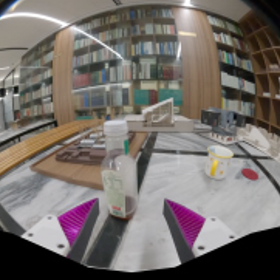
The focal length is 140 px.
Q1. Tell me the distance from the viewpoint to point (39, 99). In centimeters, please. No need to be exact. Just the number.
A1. 286

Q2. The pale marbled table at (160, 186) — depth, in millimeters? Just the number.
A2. 382

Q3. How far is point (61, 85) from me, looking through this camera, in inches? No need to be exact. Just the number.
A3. 103

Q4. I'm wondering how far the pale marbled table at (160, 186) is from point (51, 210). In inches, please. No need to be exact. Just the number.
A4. 12

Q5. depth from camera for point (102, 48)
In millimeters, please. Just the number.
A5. 2214

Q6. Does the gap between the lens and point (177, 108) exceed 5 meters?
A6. no

